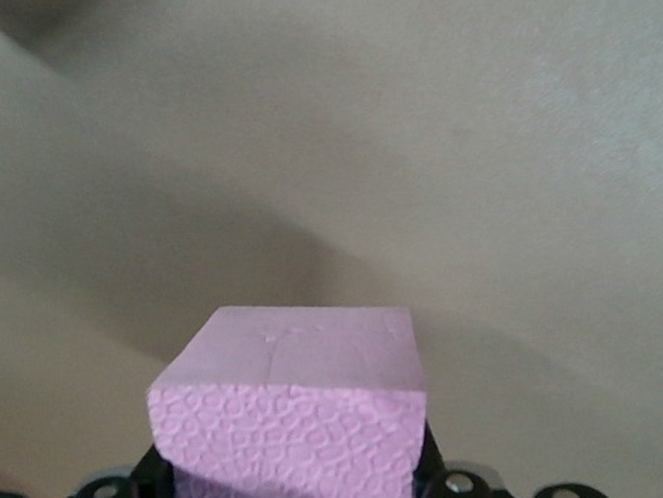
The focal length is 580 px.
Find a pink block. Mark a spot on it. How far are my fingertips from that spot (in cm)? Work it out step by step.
Where the fingertips would meet: at (300, 426), depth ≈ 16.4 cm
Pink block: at (286, 414), depth ≈ 12.0 cm
Ahead = object depth − fingertip depth = 12.0 − 16.4 = -4.4 cm
Right of the fingertips ≈ 0.0 cm
Down from the fingertips ≈ -1.8 cm
Total distance = √(ahead² + right² + down²) = √((-4.4)² + 0.0² + (-1.8)²) = 4.8 cm
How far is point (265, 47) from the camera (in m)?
0.21
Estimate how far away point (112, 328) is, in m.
0.25
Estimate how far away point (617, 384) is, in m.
0.23
